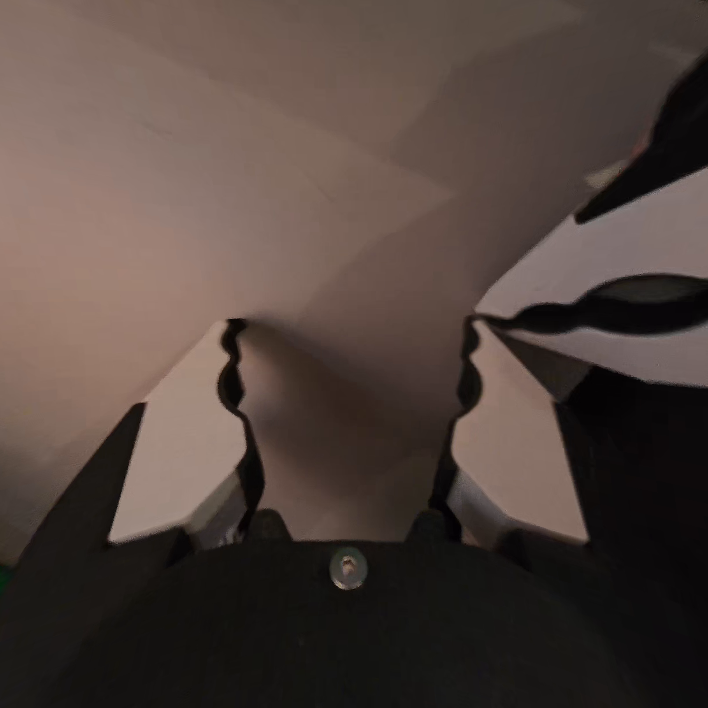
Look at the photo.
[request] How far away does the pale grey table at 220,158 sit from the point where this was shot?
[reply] 5 inches from the camera.
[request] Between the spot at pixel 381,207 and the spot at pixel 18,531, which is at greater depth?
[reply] the spot at pixel 18,531
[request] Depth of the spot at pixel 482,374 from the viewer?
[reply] Somewhere near 4 inches.
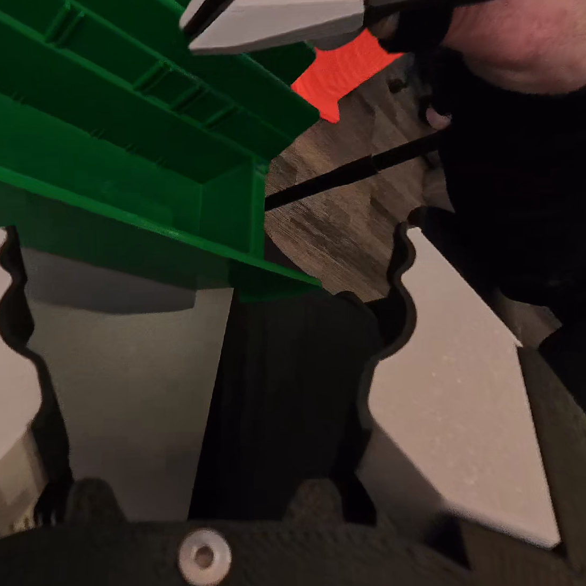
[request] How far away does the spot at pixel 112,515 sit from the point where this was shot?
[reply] 2 inches from the camera.
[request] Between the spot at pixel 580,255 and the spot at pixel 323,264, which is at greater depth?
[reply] the spot at pixel 323,264
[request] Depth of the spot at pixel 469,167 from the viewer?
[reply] Somewhere near 13 inches.
